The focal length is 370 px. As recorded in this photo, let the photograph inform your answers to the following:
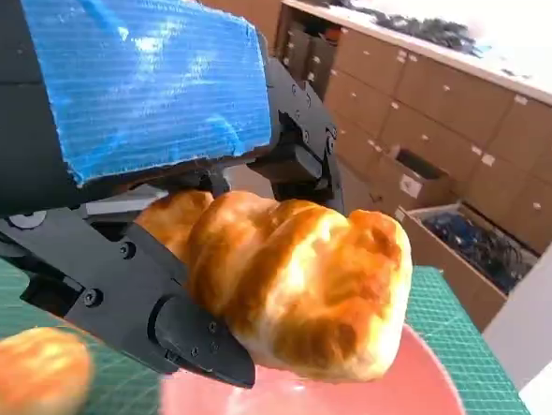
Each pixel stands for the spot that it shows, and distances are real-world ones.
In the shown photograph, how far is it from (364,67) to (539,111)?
111.3 centimetres

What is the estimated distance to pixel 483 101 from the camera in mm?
1706

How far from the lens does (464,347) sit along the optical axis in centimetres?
41.6

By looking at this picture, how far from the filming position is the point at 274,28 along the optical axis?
10.653ft

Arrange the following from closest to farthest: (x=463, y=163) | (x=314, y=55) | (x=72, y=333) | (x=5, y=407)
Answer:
(x=5, y=407) → (x=72, y=333) → (x=463, y=163) → (x=314, y=55)

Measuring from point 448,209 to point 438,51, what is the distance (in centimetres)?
85.5

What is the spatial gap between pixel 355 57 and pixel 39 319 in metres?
2.468

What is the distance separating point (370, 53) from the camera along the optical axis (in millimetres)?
2316

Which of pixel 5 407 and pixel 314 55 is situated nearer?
pixel 5 407

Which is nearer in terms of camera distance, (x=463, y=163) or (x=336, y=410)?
(x=336, y=410)

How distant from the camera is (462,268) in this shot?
1404 millimetres

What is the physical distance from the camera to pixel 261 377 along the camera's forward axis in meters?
0.317

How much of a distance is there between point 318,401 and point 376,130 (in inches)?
85.37

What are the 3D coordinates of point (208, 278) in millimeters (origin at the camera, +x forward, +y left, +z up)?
(129, 24, -25)

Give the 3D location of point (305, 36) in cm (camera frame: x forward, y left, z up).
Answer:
(290.3, -23.2, 134.4)

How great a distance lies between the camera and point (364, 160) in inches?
94.62

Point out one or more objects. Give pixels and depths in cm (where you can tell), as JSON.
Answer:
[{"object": "bread", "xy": [296, 289]}, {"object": "bowl", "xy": [352, 406], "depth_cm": 30.4}]

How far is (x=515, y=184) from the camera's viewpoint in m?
1.599
